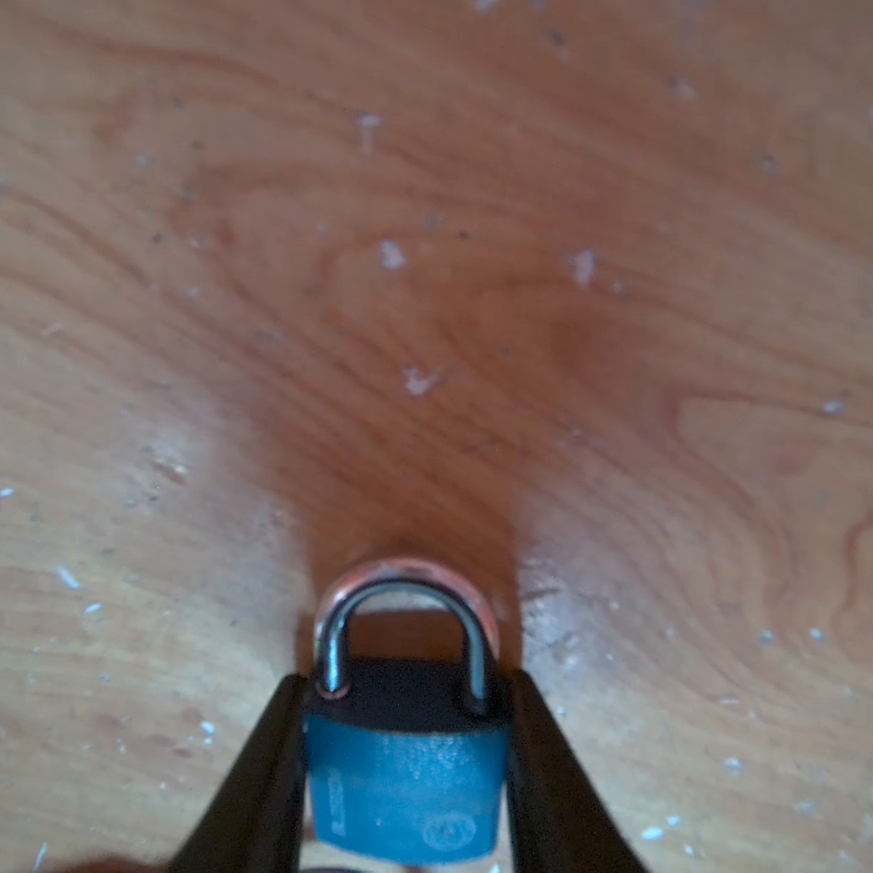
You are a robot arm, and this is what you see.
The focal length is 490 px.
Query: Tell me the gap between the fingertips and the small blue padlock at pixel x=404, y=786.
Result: 1.3 cm.
